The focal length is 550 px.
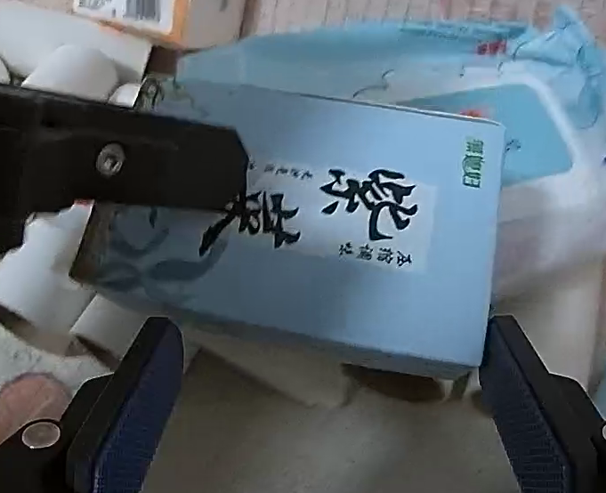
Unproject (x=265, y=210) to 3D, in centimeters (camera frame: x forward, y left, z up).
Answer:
(11.5, 0.8, 0.7)

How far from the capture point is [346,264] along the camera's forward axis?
0.111 metres

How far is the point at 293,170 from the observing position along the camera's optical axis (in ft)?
0.381

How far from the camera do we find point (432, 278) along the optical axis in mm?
107

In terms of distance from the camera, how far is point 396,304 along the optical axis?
0.107 meters

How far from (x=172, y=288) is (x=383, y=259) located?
1.75 inches

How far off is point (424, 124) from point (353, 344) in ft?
0.162

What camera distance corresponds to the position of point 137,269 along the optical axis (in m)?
0.115

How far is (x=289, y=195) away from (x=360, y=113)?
0.024 metres

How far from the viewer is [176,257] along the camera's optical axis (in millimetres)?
115

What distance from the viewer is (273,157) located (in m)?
0.117

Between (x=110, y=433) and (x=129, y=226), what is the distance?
0.055 meters

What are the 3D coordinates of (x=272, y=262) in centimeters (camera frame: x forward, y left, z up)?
(11.2, 0.6, -0.3)

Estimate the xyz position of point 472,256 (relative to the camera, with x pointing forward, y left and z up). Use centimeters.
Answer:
(10.8, -3.4, -0.3)

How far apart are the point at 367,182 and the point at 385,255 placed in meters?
0.016

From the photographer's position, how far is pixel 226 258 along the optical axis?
0.372 ft

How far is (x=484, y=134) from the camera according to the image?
0.371 ft
